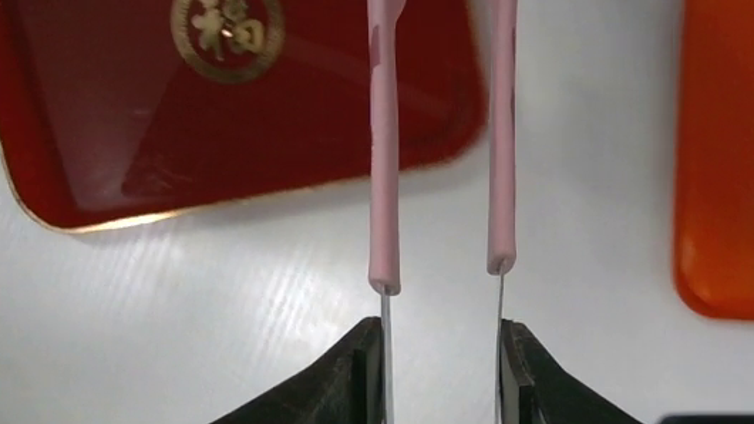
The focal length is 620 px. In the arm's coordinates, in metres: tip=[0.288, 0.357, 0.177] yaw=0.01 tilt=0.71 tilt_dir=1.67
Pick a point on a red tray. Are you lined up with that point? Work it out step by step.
Red tray: pixel (170, 33)
Where the gripper would land if it went straight down: (483, 243)
Gap right in the picture ≈ -0.154 m
Gap up in the picture ≈ 0.104 m
Picture right, in the arm's axes = (cos(yaw), sin(yaw)) = (cos(0.01), sin(0.01)) = (1.000, 0.010)
Picture up, in the arm's axes = (-sin(yaw), cos(yaw)) = (-0.010, 1.000)
Move = gap right × picture right + gap up × picture up = -0.154 × (1.000, 0.010) + 0.104 × (-0.010, 1.000) = (-0.155, 0.102) m
Target = tip + move = (0.288, 0.357) + (-0.155, 0.102) = (0.133, 0.459) m
Length of the move = √((-0.155)² + 0.102²) = 0.186 m
Lined up (within 0.02 m)? 0.186 ≥ 0.02, so no
